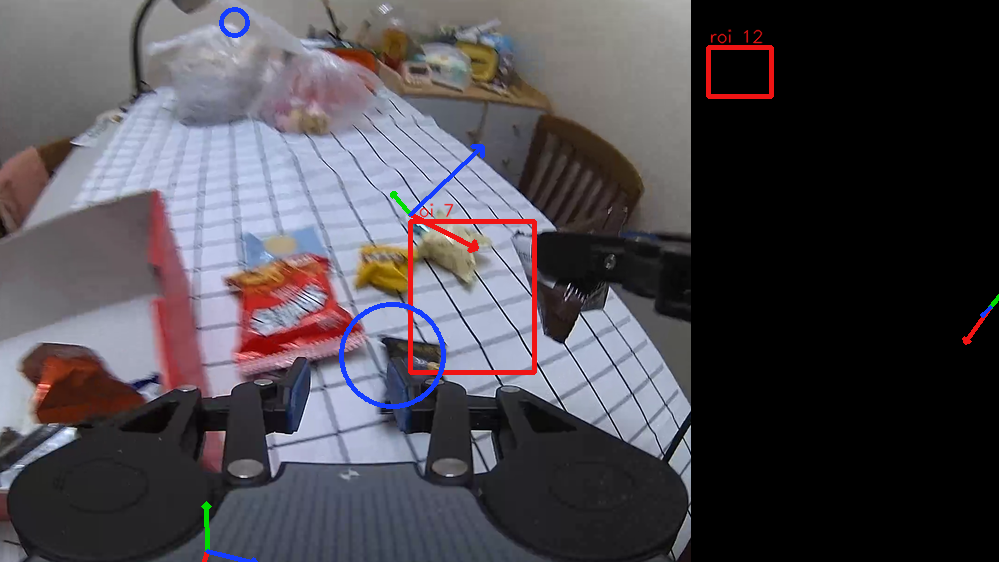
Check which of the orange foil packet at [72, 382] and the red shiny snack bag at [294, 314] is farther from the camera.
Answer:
the red shiny snack bag
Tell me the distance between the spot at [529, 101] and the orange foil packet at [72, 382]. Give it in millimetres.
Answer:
1273 mm
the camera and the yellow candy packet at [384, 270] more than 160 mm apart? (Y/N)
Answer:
Y
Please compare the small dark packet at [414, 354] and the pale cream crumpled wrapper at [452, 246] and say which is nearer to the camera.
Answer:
the small dark packet
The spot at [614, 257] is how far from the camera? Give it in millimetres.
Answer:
97 mm
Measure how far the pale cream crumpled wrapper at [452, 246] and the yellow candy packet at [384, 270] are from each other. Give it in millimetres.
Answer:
72 mm
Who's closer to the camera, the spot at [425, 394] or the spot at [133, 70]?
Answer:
the spot at [425, 394]
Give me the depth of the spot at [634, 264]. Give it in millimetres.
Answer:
91 mm
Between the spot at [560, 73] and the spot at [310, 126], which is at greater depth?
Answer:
the spot at [560, 73]
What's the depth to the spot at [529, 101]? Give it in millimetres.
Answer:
923 mm
